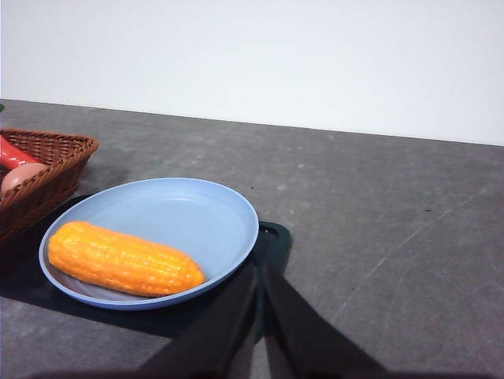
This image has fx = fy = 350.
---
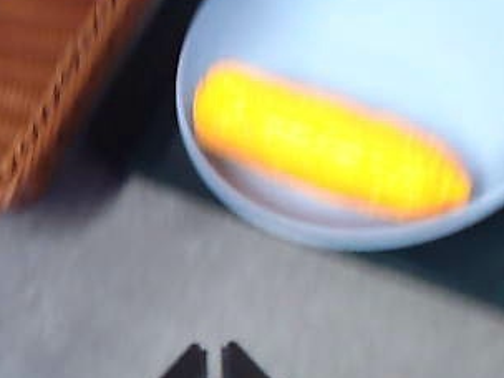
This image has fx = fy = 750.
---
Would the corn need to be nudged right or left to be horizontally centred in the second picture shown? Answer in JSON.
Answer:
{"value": "left"}
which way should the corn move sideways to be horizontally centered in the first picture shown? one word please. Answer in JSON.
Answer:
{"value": "right"}
